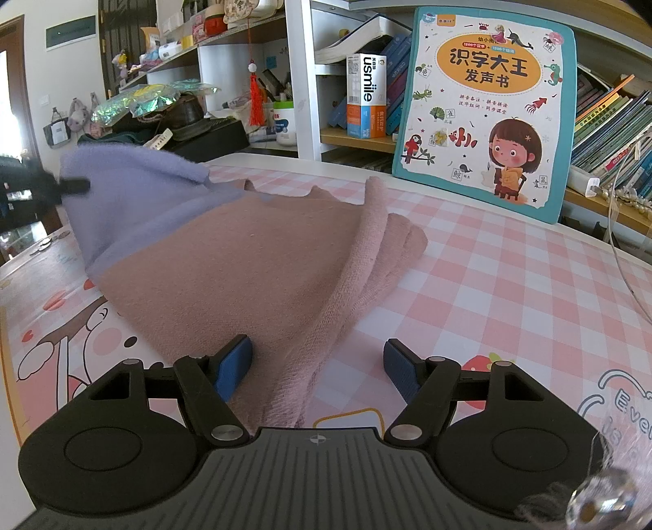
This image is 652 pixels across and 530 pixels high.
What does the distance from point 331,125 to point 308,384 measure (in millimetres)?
498

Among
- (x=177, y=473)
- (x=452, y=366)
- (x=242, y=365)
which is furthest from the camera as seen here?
(x=242, y=365)

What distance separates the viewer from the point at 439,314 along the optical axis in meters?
0.186

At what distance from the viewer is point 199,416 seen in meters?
0.061

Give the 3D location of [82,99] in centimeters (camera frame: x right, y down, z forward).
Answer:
(-181.5, -133.6, 153.0)

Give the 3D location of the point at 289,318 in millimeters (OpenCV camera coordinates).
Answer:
(-14, 24, 158)

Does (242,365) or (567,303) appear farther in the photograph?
(567,303)

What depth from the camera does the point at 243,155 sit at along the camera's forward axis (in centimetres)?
58.1

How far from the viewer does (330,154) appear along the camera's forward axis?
52.1 cm

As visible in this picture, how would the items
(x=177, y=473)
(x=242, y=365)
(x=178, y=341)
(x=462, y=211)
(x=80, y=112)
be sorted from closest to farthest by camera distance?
(x=177, y=473), (x=242, y=365), (x=178, y=341), (x=462, y=211), (x=80, y=112)

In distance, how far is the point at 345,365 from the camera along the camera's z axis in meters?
0.158

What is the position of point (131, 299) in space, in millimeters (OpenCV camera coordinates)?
(-128, 19, 183)

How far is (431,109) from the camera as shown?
1.141 feet

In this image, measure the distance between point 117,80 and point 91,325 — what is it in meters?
2.241

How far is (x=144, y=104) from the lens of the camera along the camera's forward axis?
50.3cm

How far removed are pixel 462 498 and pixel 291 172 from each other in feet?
1.506

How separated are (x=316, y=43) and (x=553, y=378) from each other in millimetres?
572

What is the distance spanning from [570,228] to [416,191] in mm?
211

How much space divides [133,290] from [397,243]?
194 millimetres

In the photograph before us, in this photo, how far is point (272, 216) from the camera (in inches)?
9.71

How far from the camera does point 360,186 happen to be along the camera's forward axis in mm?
382

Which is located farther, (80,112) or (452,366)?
(80,112)

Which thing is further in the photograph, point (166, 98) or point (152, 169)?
point (166, 98)
